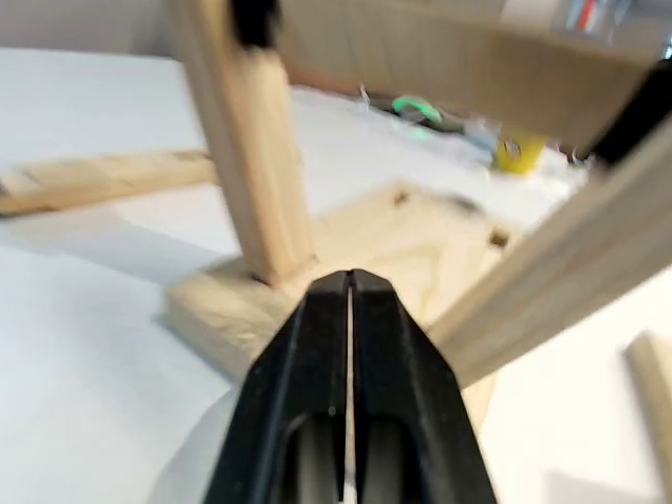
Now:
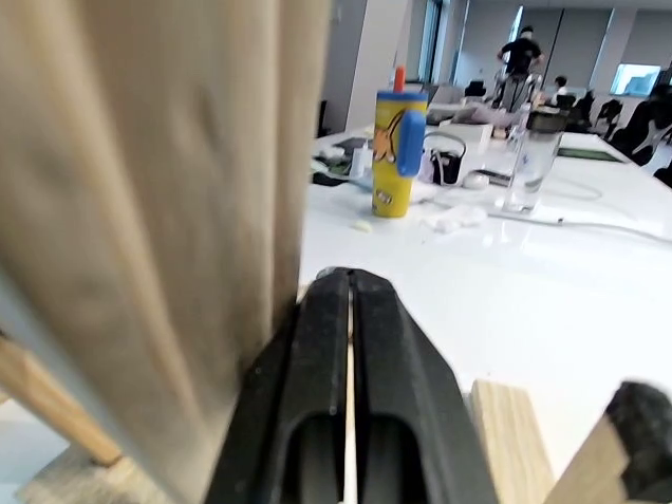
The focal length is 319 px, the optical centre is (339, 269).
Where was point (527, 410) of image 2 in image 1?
out of view
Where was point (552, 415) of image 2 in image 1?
out of view
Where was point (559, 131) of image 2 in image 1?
out of view
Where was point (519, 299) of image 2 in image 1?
out of view
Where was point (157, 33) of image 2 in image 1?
out of view
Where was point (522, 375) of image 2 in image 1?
out of view
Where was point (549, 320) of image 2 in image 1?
out of view
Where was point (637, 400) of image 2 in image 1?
out of view
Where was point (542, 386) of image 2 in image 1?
out of view
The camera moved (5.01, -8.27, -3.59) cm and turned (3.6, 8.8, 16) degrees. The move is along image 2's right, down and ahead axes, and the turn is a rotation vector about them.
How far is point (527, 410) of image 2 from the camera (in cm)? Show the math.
In image 1: out of view, so can't triangulate
Estimated depth ≈ 21.6 cm
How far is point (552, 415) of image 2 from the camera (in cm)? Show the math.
In image 1: out of view, so can't triangulate
Estimated depth ≈ 23.7 cm
